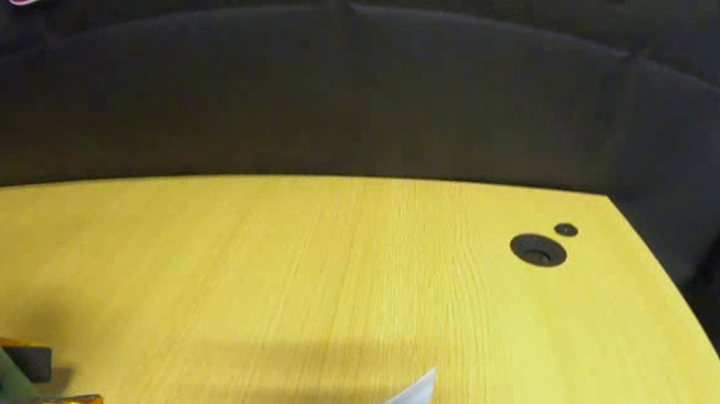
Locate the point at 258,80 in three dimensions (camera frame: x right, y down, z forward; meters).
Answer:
(-0.103, -0.148, 0.404)

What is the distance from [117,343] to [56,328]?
0.08 m

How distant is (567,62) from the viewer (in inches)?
14.18

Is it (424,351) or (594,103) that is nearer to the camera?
(424,351)

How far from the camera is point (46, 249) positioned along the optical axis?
1.230 feet

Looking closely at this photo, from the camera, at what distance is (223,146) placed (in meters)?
0.46

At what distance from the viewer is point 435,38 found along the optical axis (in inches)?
14.31

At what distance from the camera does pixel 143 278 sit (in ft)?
1.06

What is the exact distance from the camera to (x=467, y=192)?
44.9cm

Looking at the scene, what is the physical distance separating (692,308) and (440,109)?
54.7cm

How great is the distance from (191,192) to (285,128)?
0.14 m

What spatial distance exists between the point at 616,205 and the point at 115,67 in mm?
636

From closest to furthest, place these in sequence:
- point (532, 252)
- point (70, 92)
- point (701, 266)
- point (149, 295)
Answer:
point (149, 295)
point (532, 252)
point (70, 92)
point (701, 266)

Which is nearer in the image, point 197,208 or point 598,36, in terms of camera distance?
point 598,36

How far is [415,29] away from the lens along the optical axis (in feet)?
1.18

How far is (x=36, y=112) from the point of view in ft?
1.37

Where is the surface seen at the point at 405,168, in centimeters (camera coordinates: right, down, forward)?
(5.1, -4.5, 46.6)

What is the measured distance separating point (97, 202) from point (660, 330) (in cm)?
64.1

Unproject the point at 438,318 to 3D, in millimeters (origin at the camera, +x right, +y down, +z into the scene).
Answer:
(57, 93, 279)

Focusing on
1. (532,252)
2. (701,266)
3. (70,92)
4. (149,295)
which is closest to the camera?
(149,295)

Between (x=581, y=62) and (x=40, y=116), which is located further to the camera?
(x=40, y=116)

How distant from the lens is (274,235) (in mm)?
379

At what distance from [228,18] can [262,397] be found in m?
0.38
